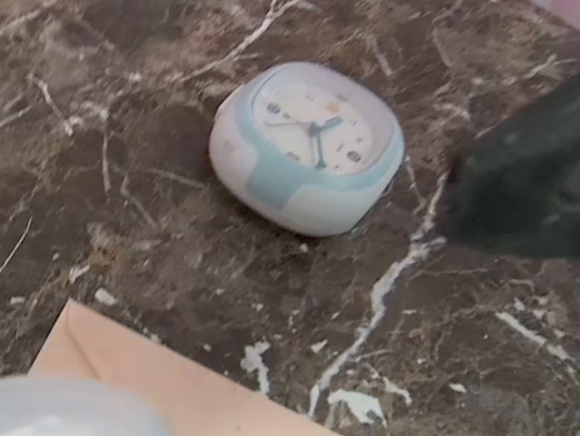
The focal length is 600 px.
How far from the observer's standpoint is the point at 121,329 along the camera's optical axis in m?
0.288

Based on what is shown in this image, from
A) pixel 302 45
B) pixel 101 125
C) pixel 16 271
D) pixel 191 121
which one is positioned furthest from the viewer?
pixel 302 45

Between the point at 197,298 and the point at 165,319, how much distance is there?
0.023 meters

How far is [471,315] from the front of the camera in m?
0.388

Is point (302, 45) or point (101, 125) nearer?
point (101, 125)

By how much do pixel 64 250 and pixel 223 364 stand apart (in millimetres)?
99

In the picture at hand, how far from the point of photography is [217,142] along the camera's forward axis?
370mm

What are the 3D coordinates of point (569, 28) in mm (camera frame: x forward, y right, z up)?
(627, 197, 128)

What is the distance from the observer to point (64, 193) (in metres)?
0.332

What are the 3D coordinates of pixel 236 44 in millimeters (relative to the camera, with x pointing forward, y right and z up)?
(474, -41, 113)

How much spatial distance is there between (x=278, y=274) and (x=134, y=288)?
3.24 inches

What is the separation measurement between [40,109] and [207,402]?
20.2 cm

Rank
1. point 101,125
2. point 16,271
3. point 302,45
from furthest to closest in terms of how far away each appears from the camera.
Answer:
point 302,45
point 101,125
point 16,271

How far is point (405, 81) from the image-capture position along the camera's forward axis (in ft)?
1.677

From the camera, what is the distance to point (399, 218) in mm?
418

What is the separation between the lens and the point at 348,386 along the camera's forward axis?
0.326m

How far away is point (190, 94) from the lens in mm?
423

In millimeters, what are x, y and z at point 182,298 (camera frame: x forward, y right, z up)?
(319, -52, -37)

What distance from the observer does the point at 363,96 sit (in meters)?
0.412

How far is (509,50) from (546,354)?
26.3cm

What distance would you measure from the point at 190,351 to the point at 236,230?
84mm

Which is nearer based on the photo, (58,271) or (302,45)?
(58,271)

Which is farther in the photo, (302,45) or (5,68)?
(302,45)
